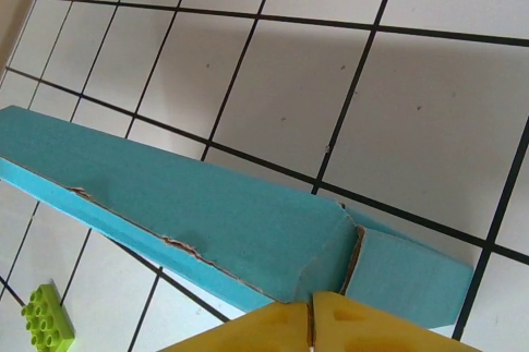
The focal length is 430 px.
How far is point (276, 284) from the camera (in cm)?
9.4
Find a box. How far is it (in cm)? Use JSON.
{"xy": [193, 210], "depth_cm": 12.1}
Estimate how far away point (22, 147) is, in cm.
17.2
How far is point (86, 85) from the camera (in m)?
0.428
